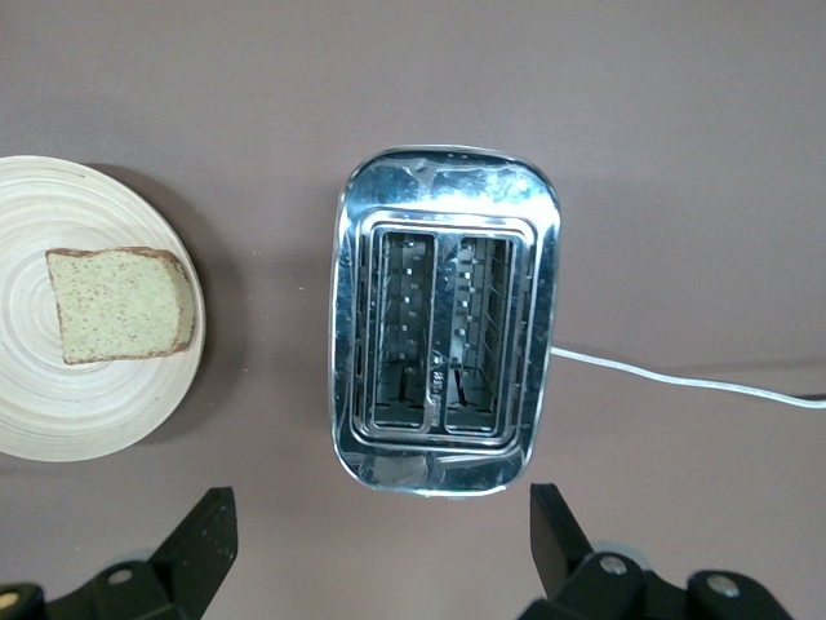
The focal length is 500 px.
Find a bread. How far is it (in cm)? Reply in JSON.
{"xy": [124, 300], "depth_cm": 48.1}
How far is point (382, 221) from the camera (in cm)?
32.8
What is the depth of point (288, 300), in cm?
52.3
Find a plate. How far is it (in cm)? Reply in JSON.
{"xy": [65, 412], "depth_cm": 53.0}
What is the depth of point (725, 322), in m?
0.522
